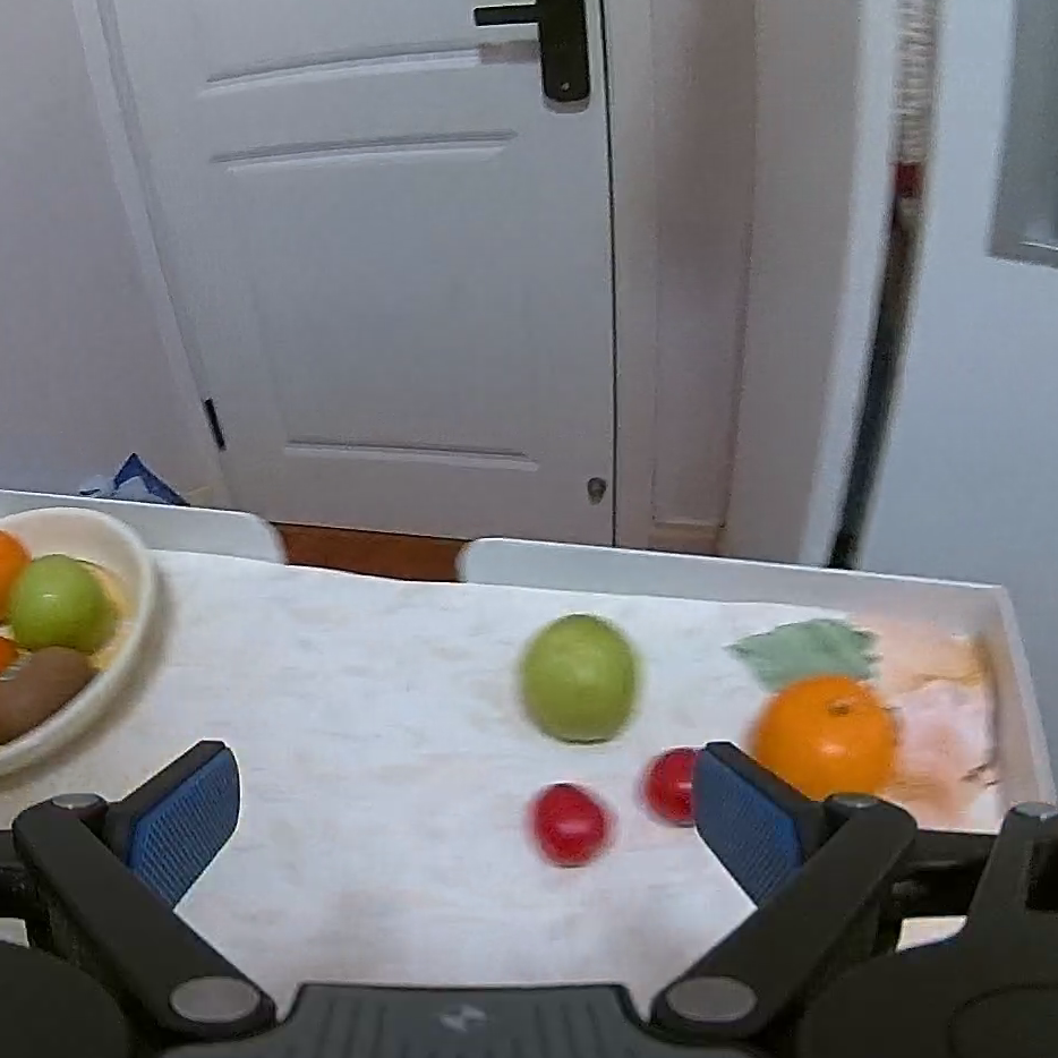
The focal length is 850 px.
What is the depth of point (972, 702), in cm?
33.4
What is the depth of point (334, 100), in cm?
110.1
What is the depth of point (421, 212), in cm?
119.3
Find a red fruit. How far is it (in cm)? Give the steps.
Location: (571, 821)
Edge pixels: (542, 850), (595, 797)
Apparent span = sqrt((595 - 542)^2 + (850 - 797)^2) = 75 px
True span: about 2.9 cm
Depth = focal length * true span / apparent span = 850 * 2.9 / 75 = 32.9 cm
